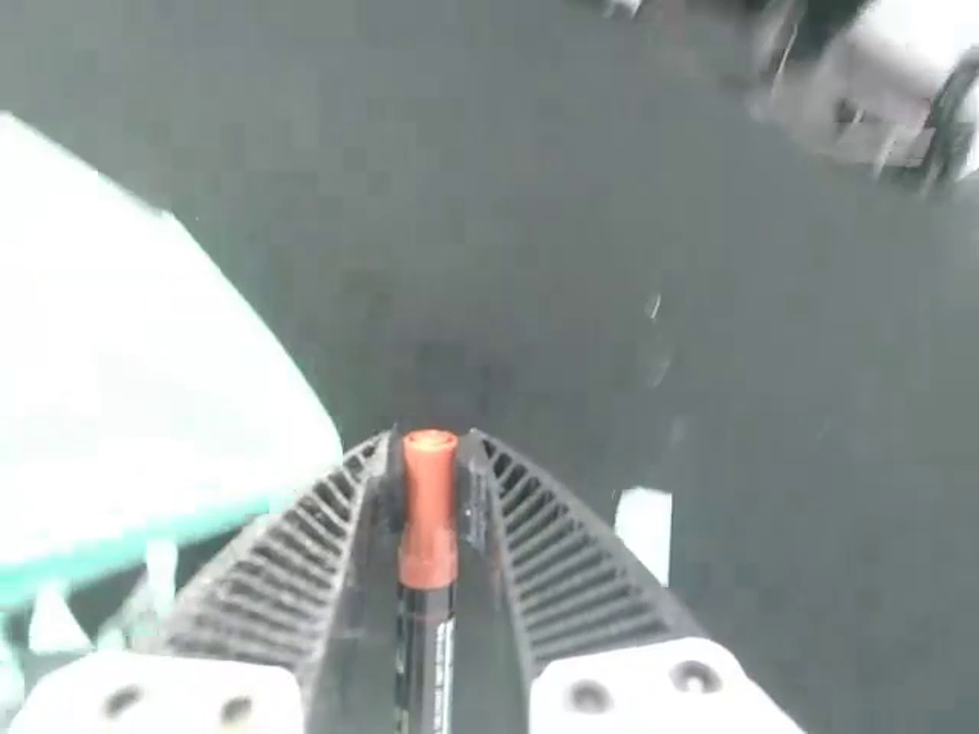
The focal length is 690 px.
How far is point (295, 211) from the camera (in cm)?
30.5
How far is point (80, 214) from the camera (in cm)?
28.5
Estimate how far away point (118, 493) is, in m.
0.25
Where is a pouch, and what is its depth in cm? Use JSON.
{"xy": [139, 384], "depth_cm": 26.5}
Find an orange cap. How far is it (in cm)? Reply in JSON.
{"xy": [426, 513], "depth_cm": 13.5}
